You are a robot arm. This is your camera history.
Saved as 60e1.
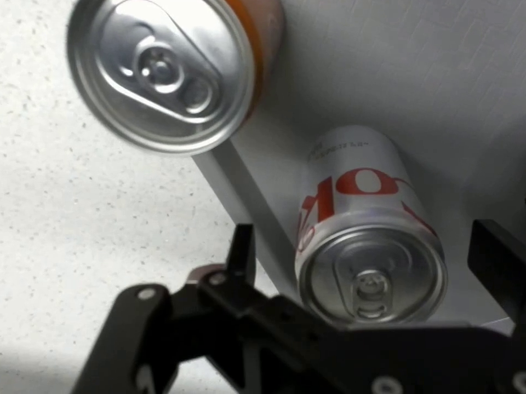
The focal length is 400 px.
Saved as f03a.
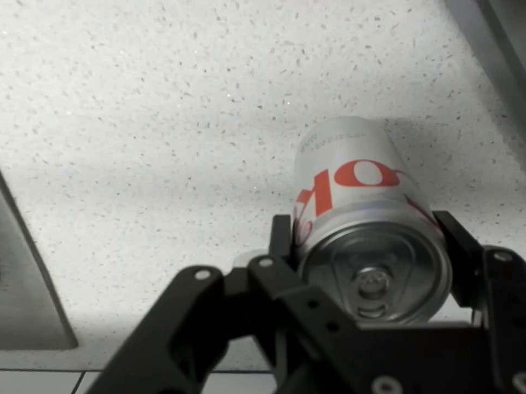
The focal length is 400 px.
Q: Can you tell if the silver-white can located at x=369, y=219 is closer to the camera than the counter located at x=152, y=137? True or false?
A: True
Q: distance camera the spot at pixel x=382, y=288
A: Around 6in
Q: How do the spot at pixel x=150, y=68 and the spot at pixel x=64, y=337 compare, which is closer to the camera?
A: The spot at pixel x=150, y=68
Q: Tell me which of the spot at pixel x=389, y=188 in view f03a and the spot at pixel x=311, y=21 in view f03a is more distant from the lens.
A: The spot at pixel x=311, y=21 in view f03a
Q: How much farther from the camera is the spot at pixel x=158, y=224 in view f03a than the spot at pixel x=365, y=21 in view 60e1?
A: 5in
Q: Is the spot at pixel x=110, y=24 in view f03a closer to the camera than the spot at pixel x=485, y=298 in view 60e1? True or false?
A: True
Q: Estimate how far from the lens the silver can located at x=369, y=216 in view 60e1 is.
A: Around 5in
